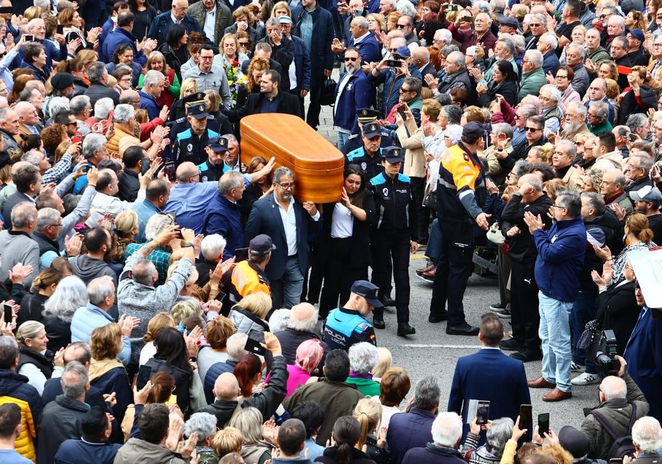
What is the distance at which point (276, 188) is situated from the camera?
66.9 ft

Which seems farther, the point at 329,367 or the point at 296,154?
the point at 296,154

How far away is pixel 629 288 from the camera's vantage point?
1834cm

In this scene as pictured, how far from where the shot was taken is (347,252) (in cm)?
2172

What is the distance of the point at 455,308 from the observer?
22.2 meters

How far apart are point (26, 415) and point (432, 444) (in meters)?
2.81

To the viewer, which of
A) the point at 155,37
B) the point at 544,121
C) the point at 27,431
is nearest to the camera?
the point at 27,431

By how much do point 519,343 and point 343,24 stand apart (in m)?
16.8

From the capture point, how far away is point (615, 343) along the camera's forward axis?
1597cm

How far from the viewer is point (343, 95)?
28500 mm

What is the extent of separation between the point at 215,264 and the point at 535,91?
33.9 ft

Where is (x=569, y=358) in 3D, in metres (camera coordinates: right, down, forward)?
(2.34, 1.24, 19.20)

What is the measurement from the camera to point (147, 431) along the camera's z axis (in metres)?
12.2

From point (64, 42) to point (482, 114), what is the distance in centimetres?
773

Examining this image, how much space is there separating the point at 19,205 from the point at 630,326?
590cm

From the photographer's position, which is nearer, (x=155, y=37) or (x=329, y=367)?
(x=329, y=367)

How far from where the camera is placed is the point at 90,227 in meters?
18.7

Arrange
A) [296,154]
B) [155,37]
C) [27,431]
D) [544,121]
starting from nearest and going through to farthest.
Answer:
[27,431]
[296,154]
[544,121]
[155,37]

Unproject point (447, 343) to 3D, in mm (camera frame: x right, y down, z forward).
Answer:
(1299, 1243, 21891)

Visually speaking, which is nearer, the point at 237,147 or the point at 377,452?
the point at 377,452

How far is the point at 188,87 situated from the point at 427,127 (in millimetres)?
3026

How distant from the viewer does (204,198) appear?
67.6 ft

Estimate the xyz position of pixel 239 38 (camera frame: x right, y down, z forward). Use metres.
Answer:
(-1.34, -2.83, 28.78)
